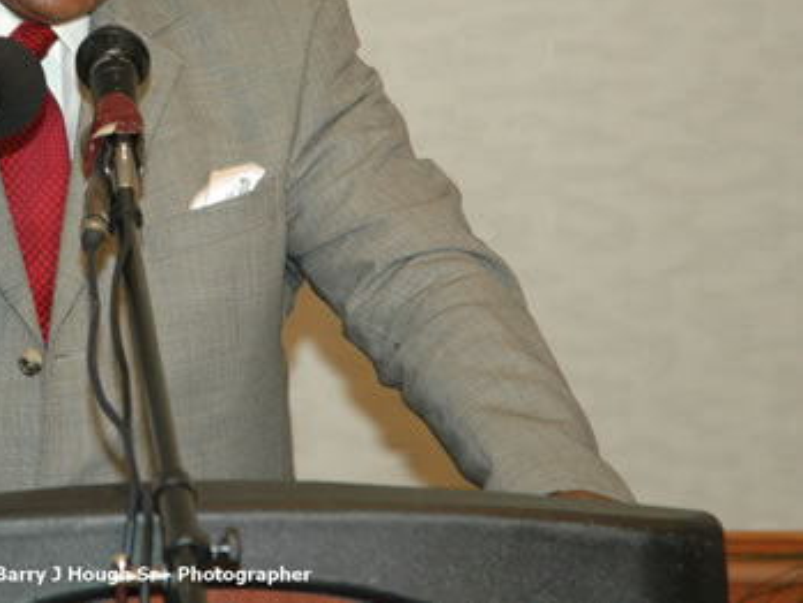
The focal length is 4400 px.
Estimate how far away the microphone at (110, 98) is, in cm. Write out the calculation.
Edges: (130, 29), (140, 165)
True size across the view ≈ 7.8 cm
Size in pixels = √((140 − 130)² + (165 − 29)²) = 136 px
Distance = focal length × true size ÷ size in pixels = 4400 × 7.8 ÷ 136 = 252.4 cm
